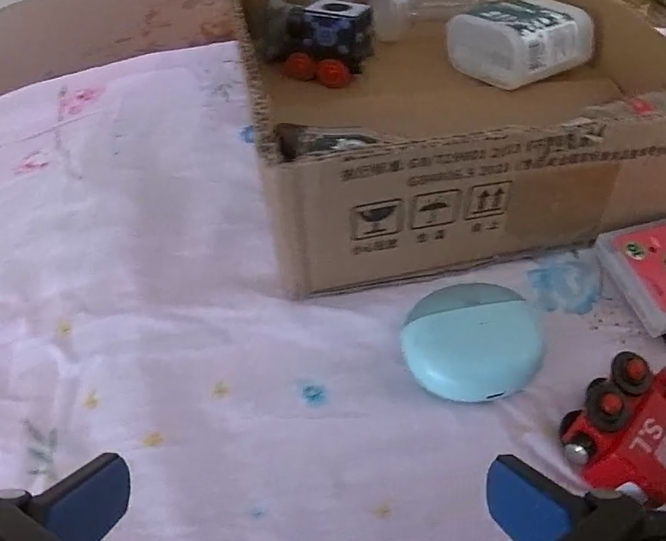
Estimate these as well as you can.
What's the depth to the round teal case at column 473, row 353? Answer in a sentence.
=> It's 205 millimeters away.
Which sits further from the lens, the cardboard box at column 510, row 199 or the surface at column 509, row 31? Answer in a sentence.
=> The surface at column 509, row 31, it's more distant.
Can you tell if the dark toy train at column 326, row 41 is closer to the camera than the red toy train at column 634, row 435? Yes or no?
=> No.
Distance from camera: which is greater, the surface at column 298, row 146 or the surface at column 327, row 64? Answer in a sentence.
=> The surface at column 327, row 64 is deeper.
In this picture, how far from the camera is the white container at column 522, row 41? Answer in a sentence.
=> I'd say 298 millimeters.
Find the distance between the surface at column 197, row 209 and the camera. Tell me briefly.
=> Roughly 282 millimeters.
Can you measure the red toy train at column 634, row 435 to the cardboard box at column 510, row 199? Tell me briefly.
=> Straight line: 107 millimeters.
